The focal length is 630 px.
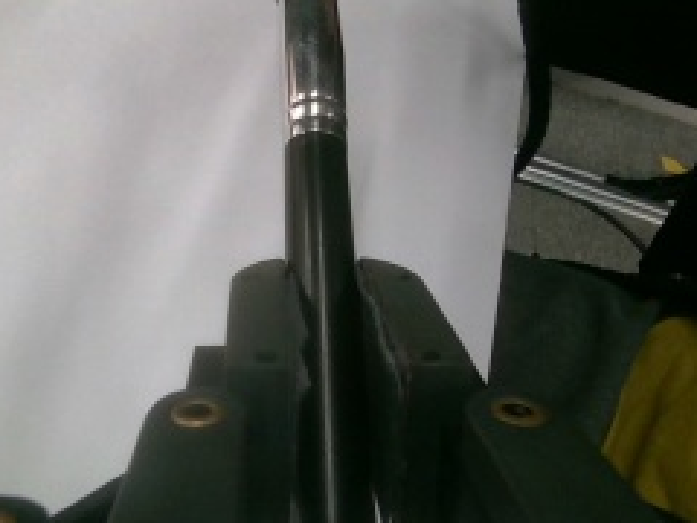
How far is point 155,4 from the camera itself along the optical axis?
11.63 inches

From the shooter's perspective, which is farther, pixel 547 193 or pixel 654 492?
pixel 547 193

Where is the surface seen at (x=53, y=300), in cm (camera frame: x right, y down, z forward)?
(-9.4, 1.2, 19.0)

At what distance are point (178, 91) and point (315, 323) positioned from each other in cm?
20.3

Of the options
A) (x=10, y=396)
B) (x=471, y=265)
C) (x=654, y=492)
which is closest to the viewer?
(x=10, y=396)

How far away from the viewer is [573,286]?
37.0cm

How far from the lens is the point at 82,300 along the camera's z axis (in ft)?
0.633

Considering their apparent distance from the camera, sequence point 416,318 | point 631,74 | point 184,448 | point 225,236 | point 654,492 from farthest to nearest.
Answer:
1. point 631,74
2. point 654,492
3. point 225,236
4. point 416,318
5. point 184,448

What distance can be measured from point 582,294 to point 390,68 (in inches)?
6.43

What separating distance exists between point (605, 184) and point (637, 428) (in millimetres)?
1052

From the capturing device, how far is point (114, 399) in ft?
0.581

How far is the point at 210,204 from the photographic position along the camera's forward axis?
0.231 metres

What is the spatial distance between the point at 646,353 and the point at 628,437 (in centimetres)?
4.8

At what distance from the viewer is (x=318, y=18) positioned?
0.121 m

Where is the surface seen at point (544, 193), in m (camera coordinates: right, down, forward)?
(0.367, -0.129, 1.262)

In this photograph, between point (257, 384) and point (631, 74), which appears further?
point (631, 74)

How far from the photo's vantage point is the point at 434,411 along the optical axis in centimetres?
7.4

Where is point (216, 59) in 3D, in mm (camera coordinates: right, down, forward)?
(-60, -92, 282)

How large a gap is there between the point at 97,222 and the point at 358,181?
0.345 ft

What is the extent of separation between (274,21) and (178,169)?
115 millimetres

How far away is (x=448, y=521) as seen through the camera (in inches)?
3.03

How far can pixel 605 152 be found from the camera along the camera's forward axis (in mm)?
1382

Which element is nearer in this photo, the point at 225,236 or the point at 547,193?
the point at 225,236
